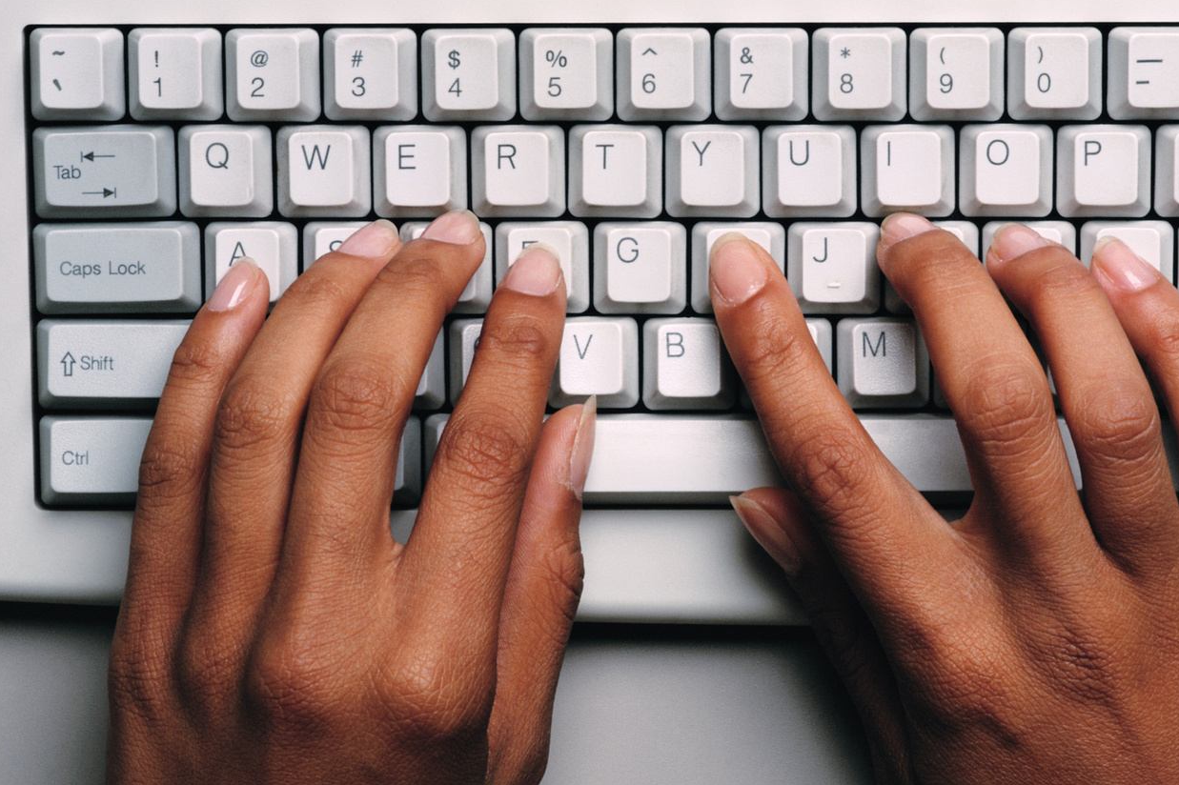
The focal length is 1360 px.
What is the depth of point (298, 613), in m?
0.249
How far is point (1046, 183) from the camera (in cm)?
26.6
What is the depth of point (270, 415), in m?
0.260
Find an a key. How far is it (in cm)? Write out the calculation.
Location: (118, 269)
Edges: (36, 269), (201, 269)
Span in the image = 201 - 36 = 165 px
Real span ≈ 3.2 cm
Depth = focal length * real span / span in the image = 1360 * 3.2 / 165 = 26.4 cm
